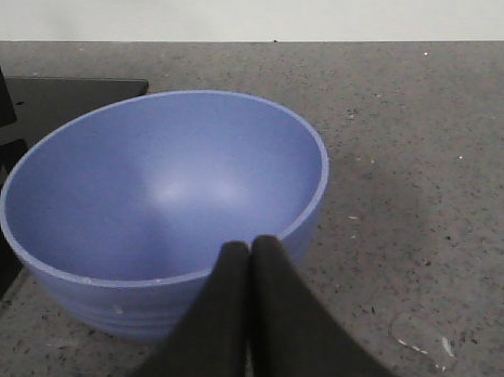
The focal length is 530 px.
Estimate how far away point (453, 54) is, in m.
0.489
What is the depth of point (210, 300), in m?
0.086
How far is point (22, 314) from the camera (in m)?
0.270
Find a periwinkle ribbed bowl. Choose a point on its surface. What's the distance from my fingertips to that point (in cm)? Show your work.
Where the fingertips would meet: at (255, 277), depth ≈ 11.7 cm
Periwinkle ribbed bowl: at (121, 207), depth ≈ 30.7 cm
Forward = object depth − fingertip depth = 30.7 − 11.7 = 19.0 cm
Right of the fingertips ≈ -7.6 cm
Down from the fingertips ≈ 1.1 cm
Total distance = √(forward² + right² + down²) = √(19.0² + (-7.6)² + 1.1²) = 20.5 cm
